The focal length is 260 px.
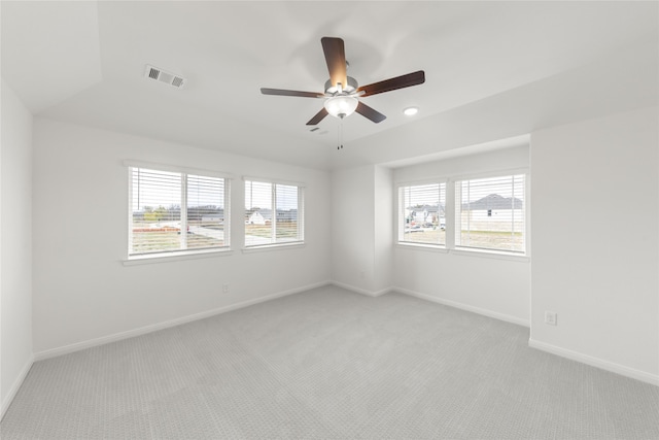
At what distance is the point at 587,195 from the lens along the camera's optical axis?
8.21ft

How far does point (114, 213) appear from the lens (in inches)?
115

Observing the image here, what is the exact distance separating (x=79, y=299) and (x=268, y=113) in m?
2.89

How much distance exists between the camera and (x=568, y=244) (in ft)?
8.56

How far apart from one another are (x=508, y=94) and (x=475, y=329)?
8.87 feet

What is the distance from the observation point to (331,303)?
4.17 metres

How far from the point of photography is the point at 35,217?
251 centimetres

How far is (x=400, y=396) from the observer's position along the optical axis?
2.05 m

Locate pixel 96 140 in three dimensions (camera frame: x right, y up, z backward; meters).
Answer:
(-2.58, 0.88, -2.82)

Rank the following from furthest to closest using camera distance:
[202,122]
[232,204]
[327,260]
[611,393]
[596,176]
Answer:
[327,260] > [232,204] > [202,122] > [596,176] > [611,393]

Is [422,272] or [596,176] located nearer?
[596,176]

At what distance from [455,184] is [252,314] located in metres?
3.69

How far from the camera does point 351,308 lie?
396 centimetres

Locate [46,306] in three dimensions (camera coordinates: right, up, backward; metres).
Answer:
(-2.85, -0.87, -2.57)

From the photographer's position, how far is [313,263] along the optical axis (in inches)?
199

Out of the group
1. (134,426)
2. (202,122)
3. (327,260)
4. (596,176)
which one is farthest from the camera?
(327,260)

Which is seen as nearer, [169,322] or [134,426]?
[134,426]

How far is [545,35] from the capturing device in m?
1.71

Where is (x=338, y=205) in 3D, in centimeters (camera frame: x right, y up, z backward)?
(18, 29, -519)

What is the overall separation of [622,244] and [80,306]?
543 cm

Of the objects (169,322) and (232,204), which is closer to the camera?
(169,322)

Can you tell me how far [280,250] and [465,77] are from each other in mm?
3585

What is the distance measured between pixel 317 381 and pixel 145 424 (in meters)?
1.25
